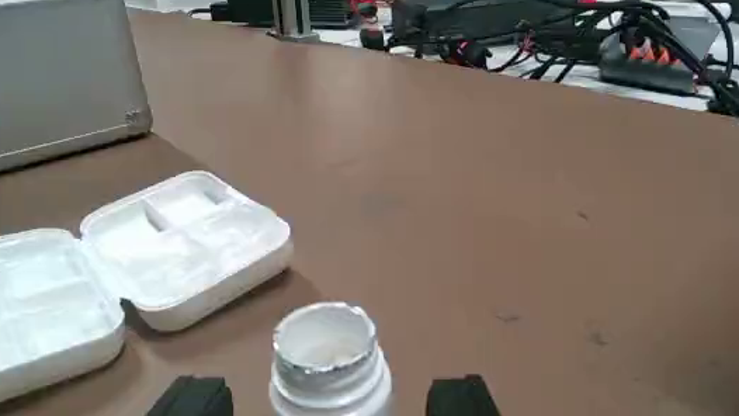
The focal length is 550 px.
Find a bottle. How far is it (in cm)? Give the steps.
Location: (325, 406)
Endpoints: (275, 413), (393, 411)
Size in the image = sqrt((393 - 275)^2 + (413 - 411)^2) = 118 px
Real size ≈ 3.0 cm
Distance = focal length * real size / size in the image = 550 * 3.0 / 118 = 14.0 cm
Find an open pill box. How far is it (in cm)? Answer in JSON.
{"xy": [82, 281], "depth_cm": 23.9}
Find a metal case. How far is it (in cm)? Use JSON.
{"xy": [16, 41], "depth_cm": 36.3}
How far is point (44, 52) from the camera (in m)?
0.376
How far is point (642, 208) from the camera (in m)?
0.302
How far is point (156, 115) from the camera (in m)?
0.502
